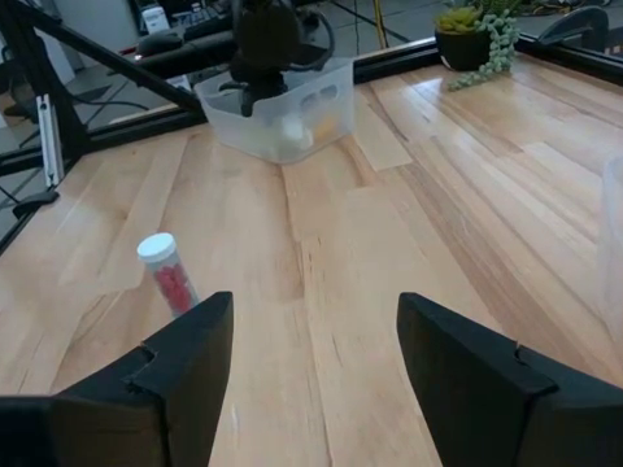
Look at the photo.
The real-world distance between pixel x=5, y=103 and pixel x=56, y=35 is approximately 550 cm.
From pixel x=365, y=151 to pixel x=64, y=380 it is 36 cm.
Straight-line distance, pixel x=278, y=306 to pixel x=443, y=248: 13 cm.
The range from the camera to pixel x=443, y=248 is 32 cm.
Seen from the camera, pixel x=365, y=151 lies at a depth of 48 cm.
